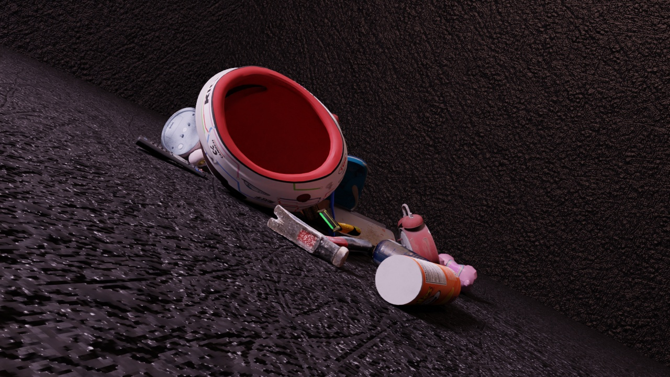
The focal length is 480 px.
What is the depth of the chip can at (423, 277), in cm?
68.7
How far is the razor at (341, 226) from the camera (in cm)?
81.3
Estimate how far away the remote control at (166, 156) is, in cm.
93.0
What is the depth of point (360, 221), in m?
1.10
